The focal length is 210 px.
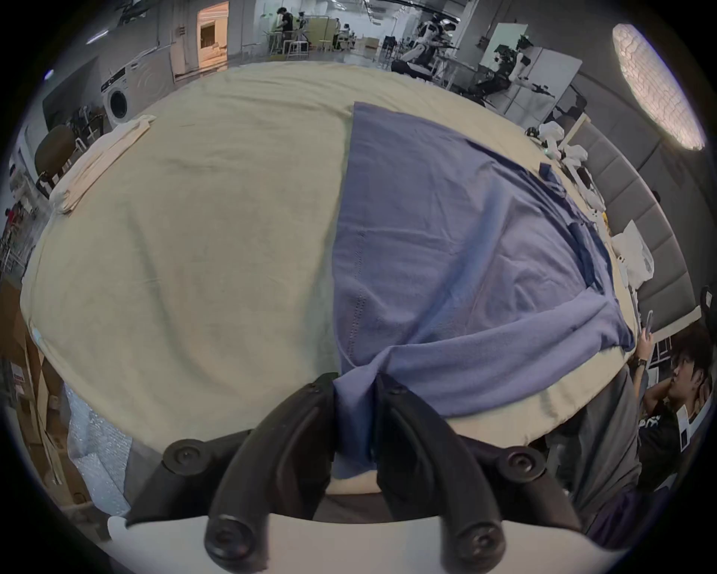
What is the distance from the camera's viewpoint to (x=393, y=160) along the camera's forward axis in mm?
206

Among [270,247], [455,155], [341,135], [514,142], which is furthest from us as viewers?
[514,142]

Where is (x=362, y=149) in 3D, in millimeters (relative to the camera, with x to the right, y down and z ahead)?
(4, -150, 198)

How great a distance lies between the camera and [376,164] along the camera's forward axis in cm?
19.6

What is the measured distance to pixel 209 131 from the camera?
18.4cm

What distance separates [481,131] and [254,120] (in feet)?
1.574

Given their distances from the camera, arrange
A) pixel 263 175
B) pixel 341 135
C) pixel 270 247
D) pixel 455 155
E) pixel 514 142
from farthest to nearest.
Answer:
pixel 514 142 > pixel 455 155 > pixel 341 135 > pixel 263 175 > pixel 270 247

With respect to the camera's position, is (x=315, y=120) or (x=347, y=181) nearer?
(x=347, y=181)

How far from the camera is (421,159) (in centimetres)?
21.8

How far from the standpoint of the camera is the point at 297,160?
17.5 centimetres

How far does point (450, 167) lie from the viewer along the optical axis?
23.4cm

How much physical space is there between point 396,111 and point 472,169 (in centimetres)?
16.6

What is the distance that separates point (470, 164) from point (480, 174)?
0.067ft

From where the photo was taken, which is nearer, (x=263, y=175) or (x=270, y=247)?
(x=270, y=247)

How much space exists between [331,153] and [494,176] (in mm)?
257

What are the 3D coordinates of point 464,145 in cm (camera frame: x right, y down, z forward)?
(17.3, -23.4, 26.8)

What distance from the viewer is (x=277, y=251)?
139 mm

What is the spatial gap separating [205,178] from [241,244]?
97mm

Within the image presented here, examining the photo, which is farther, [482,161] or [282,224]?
[482,161]

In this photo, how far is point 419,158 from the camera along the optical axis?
0.217 meters

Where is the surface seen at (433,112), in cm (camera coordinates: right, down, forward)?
(15.9, -37.3, 33.0)

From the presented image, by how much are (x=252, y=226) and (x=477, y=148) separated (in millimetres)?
396

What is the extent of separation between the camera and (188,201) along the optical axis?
13.6cm
